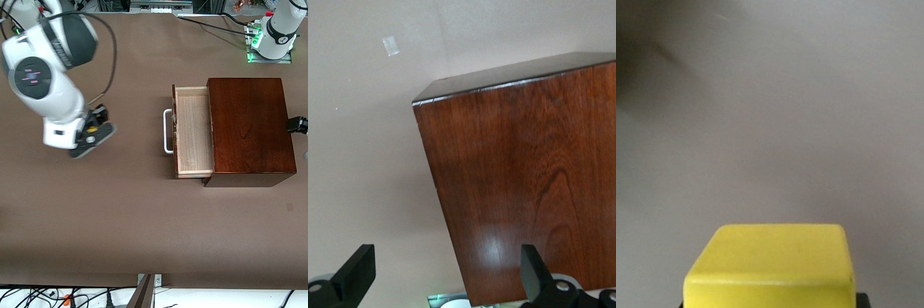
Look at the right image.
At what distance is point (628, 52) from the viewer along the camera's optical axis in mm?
455

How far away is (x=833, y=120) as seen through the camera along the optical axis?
42.5 centimetres

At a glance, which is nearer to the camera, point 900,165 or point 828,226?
point 828,226

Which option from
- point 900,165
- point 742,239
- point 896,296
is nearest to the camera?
point 742,239

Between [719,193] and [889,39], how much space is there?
236 millimetres

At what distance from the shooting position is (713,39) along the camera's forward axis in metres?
0.434

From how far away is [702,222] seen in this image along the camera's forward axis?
0.476m

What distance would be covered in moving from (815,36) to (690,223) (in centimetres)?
24.2

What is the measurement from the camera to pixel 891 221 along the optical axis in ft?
1.417

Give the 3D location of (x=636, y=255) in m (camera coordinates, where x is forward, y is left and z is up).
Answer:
(0.501, 0.153, -0.118)

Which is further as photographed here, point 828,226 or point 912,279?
point 912,279

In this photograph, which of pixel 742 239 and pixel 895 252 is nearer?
pixel 742 239

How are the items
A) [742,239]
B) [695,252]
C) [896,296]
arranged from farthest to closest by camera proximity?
[695,252] → [896,296] → [742,239]

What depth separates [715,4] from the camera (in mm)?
427

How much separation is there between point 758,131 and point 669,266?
0.192 m

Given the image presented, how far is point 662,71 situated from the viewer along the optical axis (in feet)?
1.481

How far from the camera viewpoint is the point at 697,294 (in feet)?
0.397

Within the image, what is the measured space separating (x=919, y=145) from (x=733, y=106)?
7.55 inches

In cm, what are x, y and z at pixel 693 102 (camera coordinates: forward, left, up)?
(45.1, 7.9, 5.3)

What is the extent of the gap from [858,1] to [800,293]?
0.344 m

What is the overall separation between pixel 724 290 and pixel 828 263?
1.25 inches

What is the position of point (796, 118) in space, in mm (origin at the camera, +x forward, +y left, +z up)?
(432, -27, 35)

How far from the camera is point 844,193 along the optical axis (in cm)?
43.6
